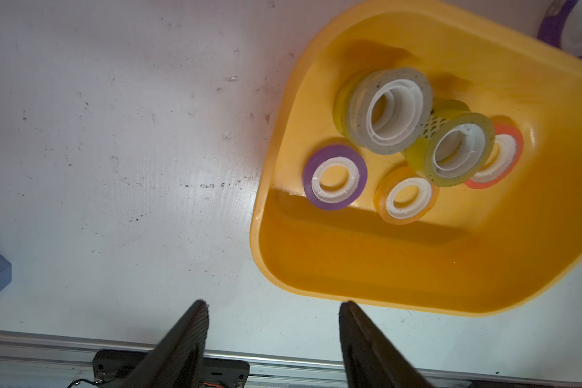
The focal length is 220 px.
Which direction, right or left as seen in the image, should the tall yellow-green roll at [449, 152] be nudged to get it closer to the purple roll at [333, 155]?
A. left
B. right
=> A
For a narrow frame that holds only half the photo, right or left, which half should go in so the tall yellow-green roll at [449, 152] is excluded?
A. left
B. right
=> A
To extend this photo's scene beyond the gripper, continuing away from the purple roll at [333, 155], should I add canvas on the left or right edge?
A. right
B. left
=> B
